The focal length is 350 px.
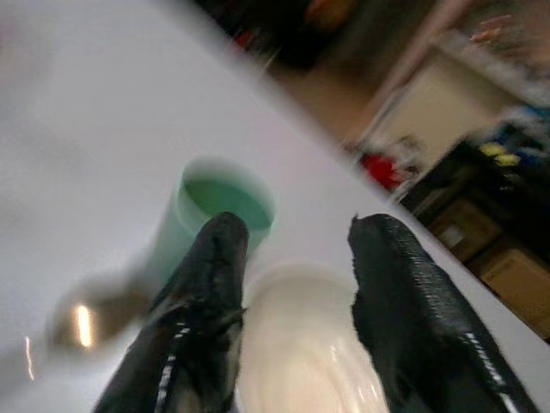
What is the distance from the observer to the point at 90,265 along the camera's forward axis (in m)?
0.26

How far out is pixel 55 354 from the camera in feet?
0.69

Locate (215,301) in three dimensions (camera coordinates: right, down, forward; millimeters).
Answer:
(-11, 19, 64)

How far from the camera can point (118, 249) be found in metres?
0.28

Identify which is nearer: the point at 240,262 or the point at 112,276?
the point at 240,262

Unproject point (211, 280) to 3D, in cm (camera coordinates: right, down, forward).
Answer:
(-1.2, 1.5, 6.7)

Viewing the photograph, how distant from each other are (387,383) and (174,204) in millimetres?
208

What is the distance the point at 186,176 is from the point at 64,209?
0.11 m

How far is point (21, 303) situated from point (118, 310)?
5.8cm

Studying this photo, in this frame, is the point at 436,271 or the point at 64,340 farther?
the point at 64,340

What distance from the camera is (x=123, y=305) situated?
0.24 meters

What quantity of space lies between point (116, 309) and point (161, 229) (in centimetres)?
7.3

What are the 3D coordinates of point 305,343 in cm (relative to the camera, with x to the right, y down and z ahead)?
(2.7, 12.6, 30.7)

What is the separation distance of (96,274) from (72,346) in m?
0.06

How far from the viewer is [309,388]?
28.1 cm

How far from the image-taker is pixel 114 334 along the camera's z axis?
0.23 metres

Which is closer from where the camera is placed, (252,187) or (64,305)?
(64,305)

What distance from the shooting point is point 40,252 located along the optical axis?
0.25 m

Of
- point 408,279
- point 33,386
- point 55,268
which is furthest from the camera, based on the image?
point 55,268

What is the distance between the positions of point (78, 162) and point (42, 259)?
0.11 m

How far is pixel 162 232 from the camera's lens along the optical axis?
0.930 feet

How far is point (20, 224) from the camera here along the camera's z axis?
25.9 cm

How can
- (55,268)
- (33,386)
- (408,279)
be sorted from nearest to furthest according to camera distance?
(408,279)
(33,386)
(55,268)
